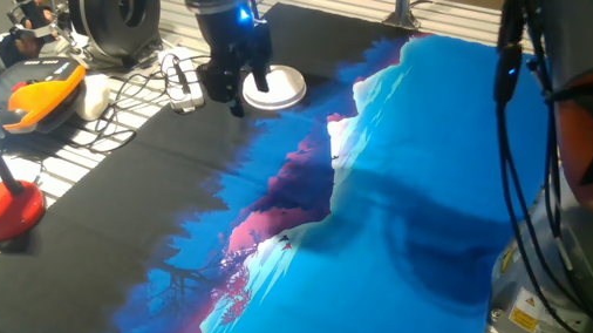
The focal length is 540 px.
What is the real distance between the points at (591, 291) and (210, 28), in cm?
58.9
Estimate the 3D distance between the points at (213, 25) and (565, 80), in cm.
43.8
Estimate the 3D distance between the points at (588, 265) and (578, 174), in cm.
18.7
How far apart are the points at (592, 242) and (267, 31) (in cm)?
53.0
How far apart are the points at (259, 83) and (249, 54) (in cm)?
7.2
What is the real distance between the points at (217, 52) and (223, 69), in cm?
4.7
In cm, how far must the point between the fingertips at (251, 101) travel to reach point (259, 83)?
3.4
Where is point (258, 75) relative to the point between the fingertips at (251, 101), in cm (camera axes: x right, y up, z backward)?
1.1, 4.0, 0.2
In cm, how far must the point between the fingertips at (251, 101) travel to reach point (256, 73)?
4.4
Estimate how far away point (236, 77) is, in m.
0.767
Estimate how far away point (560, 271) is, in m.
0.667
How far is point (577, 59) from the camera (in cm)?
48.2
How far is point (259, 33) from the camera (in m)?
0.798
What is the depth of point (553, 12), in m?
0.487
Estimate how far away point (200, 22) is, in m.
0.715
